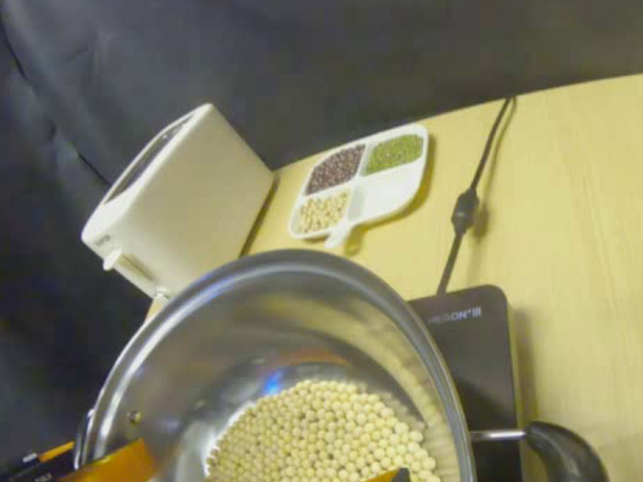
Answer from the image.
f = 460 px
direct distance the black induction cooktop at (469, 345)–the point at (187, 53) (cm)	50.2
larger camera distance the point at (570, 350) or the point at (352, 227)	point at (352, 227)
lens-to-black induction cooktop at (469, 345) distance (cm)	23.3
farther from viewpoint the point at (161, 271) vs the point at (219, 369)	point at (161, 271)
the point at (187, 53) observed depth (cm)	50.5
